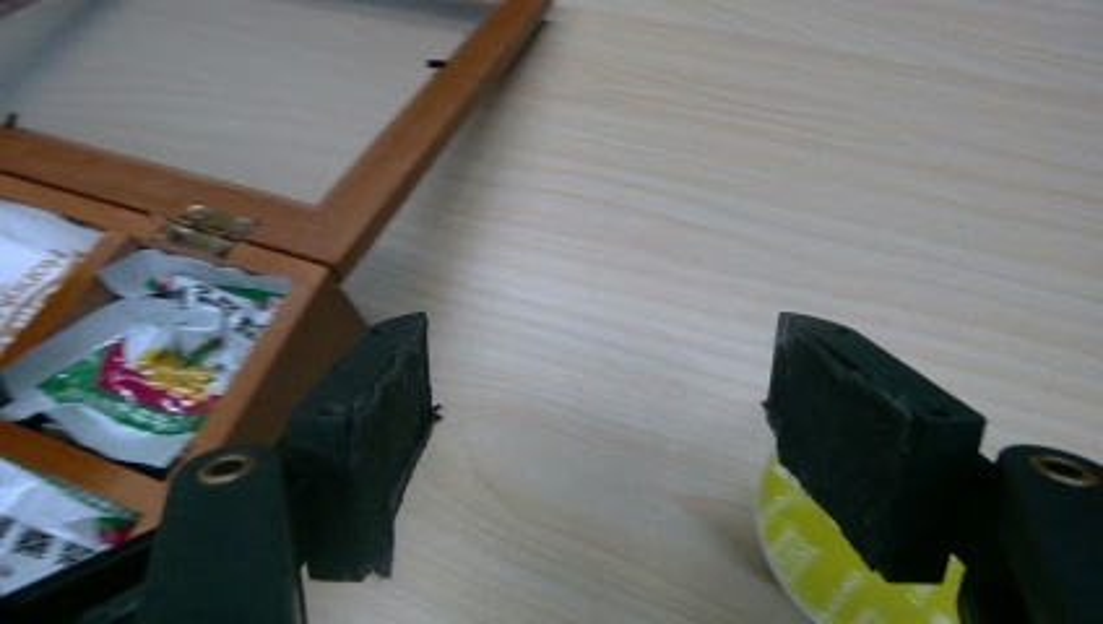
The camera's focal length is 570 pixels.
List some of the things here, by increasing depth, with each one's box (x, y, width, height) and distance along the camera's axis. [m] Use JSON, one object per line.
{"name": "yellow round object", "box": [757, 458, 208, 166], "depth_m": 0.130}
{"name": "tea bag packet", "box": [0, 460, 138, 135], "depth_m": 0.130}
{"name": "tea bag packet", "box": [0, 252, 289, 216], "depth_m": 0.144}
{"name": "brown wooden box", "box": [0, 0, 549, 533], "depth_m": 0.169}

